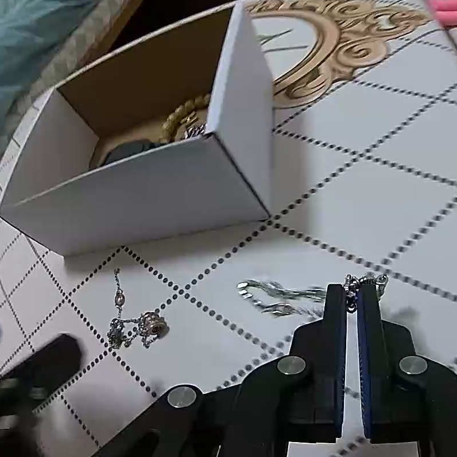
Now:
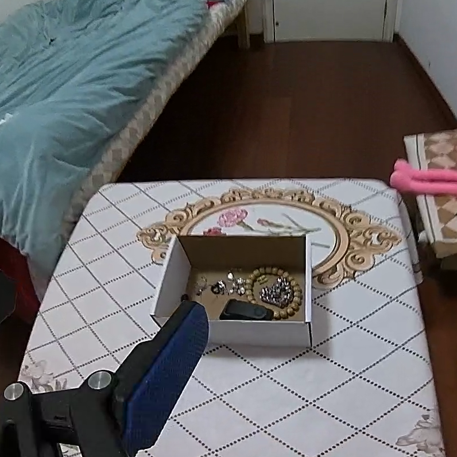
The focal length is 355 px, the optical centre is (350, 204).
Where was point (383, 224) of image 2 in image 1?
[396, 5]
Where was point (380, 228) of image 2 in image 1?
[392, 10]
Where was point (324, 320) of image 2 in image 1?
[297, 159]
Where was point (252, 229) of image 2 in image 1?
hidden
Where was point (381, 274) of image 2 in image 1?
[404, 64]
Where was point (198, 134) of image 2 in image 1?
hidden
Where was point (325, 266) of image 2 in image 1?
[299, 72]
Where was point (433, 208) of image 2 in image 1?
out of view
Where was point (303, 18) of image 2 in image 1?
out of view
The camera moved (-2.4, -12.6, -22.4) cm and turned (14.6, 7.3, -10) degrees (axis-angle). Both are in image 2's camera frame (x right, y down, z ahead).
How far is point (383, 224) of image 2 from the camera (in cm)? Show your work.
Match in image 1: (396, 5)
Lens distortion: too large to triangulate
Depth by eye ≈ 54.5 cm
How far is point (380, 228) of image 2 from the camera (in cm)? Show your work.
Match in image 1: (392, 10)
Lens distortion: too large to triangulate
Depth by eye ≈ 53.8 cm
